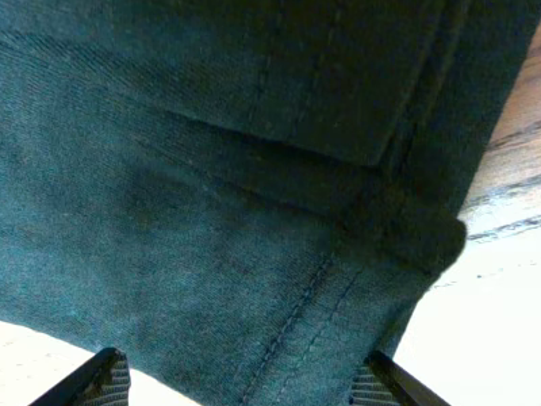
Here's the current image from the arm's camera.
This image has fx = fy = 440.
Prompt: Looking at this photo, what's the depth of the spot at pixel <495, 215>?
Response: ~8.4 cm

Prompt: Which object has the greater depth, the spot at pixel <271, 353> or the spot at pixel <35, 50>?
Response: the spot at pixel <271, 353>

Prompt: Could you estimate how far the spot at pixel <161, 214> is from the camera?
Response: ~8.9 cm

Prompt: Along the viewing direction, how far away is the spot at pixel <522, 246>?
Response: ~8.7 cm

